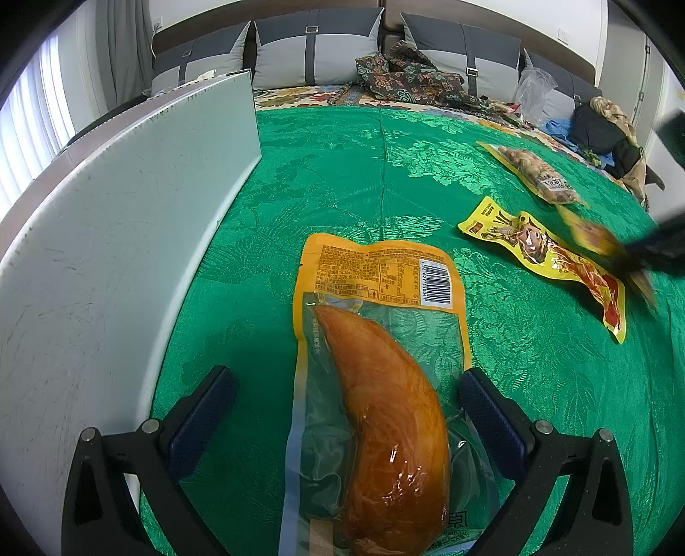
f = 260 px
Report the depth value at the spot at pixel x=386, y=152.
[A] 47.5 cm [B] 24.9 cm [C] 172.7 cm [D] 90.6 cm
[B]
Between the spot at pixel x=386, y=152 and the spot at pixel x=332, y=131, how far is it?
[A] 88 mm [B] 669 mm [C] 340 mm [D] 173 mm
[A]
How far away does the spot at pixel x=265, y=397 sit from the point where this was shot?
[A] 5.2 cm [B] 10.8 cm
[B]
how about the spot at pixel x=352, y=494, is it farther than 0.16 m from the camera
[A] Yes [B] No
[B]
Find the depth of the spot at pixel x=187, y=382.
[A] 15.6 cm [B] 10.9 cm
[B]
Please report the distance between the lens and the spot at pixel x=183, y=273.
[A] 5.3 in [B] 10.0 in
[A]
